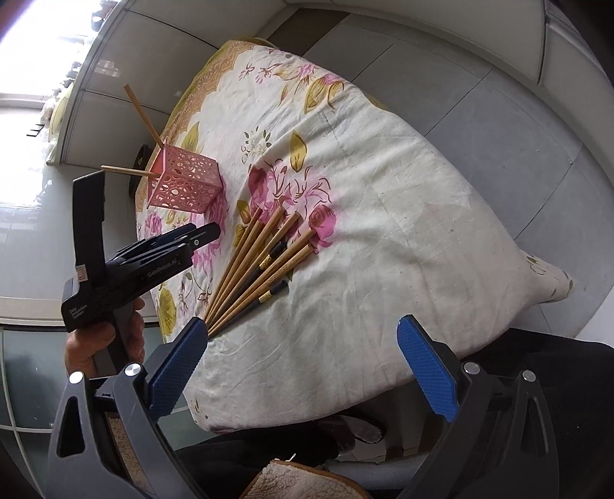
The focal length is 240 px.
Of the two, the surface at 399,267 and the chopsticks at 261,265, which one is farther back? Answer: the chopsticks at 261,265
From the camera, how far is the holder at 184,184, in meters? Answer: 0.295 m
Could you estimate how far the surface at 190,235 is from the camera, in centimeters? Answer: 20.9 cm
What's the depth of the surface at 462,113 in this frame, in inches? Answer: 15.0 in
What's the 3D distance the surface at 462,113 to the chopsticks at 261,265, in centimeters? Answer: 54.6 cm
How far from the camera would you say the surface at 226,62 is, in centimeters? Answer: 38.3 cm
